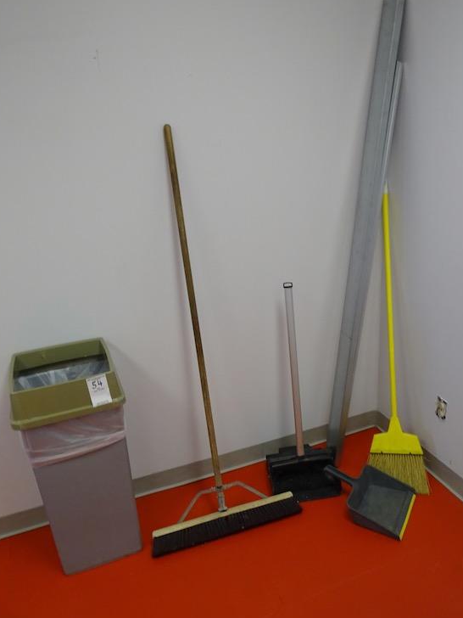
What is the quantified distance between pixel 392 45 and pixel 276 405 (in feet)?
5.08

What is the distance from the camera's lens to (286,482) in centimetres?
196

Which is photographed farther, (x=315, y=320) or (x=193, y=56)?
(x=315, y=320)

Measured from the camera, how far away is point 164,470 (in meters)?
2.01

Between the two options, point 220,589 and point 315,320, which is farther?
point 315,320

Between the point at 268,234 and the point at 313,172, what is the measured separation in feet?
1.01

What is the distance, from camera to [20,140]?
147cm

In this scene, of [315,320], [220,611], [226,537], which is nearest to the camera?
[220,611]

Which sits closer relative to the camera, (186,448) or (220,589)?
(220,589)

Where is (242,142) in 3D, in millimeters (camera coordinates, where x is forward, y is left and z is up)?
(1691, -44, 620)

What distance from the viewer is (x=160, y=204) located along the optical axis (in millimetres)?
1666

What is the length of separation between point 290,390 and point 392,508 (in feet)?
2.16

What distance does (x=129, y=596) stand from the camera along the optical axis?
5.04ft

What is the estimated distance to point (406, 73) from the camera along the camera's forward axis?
172cm

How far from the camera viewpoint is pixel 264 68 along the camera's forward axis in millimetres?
1639

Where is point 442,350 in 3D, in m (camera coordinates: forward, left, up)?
(1.80, -0.86, -0.17)

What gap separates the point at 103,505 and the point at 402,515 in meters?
1.15

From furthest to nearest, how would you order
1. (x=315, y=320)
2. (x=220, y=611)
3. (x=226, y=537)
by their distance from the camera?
(x=315, y=320) > (x=226, y=537) > (x=220, y=611)

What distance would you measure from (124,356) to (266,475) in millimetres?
877

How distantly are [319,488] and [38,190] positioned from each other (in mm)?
1612

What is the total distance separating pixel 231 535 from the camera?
173cm

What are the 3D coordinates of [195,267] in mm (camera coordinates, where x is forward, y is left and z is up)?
(1780, 141, 161)

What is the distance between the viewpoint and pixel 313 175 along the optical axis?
183 centimetres
